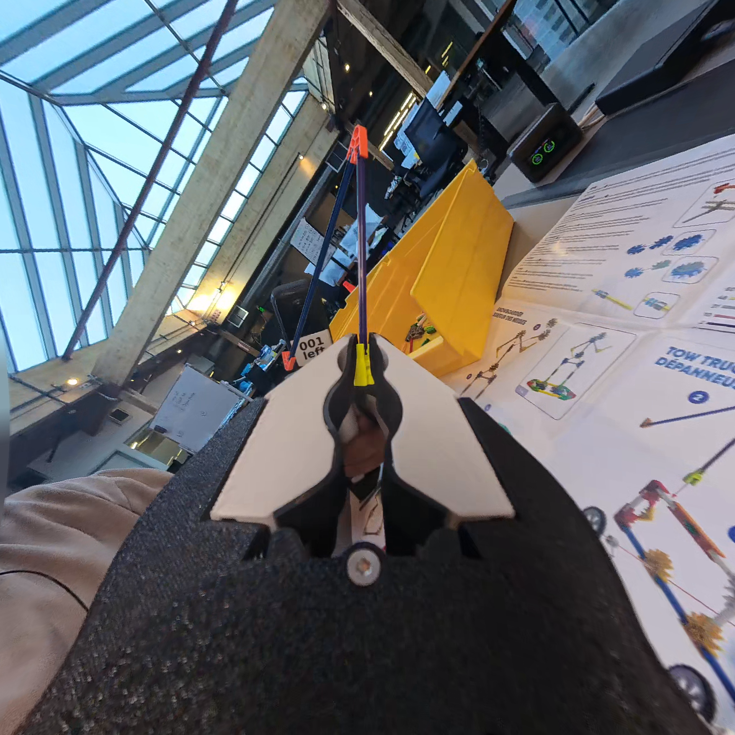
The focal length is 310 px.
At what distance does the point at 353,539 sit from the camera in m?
0.313

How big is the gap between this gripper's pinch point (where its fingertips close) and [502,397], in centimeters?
15.1

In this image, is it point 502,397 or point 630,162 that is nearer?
point 502,397

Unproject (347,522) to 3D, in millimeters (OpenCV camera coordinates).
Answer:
(-22, 172, 341)

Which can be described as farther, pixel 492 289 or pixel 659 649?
pixel 492 289

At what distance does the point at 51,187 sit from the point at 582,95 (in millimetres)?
6911

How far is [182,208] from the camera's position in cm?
475.6

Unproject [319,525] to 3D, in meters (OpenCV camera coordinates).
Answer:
(-0.011, 0.038, 0.073)

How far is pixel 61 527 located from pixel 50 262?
681.2 centimetres

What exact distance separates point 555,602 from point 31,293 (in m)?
7.113

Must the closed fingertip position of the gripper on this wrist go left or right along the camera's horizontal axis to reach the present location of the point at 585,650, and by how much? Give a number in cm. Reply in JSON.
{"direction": "right", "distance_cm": 3.0}

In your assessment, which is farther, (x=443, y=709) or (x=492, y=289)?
(x=492, y=289)

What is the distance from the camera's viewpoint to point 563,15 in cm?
392.2

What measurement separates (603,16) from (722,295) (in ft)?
19.066

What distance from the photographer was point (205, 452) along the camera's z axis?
77 mm

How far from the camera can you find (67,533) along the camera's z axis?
1.053 feet

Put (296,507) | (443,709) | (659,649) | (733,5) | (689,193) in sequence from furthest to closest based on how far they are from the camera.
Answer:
(733,5), (689,193), (659,649), (296,507), (443,709)

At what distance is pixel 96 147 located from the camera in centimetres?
496.6

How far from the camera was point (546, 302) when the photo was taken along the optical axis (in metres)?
0.272

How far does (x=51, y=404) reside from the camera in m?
4.485

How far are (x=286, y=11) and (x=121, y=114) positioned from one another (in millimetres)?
3105

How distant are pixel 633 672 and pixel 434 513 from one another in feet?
0.113

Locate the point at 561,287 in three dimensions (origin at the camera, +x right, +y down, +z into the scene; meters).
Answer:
(0.167, -0.069, 0.266)

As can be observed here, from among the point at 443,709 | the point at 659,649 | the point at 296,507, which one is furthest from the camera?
the point at 659,649

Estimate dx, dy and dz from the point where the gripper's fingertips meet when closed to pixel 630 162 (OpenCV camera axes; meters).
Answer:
(0.248, -0.179, 0.138)

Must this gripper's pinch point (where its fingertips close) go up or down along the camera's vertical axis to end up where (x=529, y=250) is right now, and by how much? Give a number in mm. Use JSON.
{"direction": "up", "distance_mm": 123}

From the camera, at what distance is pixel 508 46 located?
92.98 inches
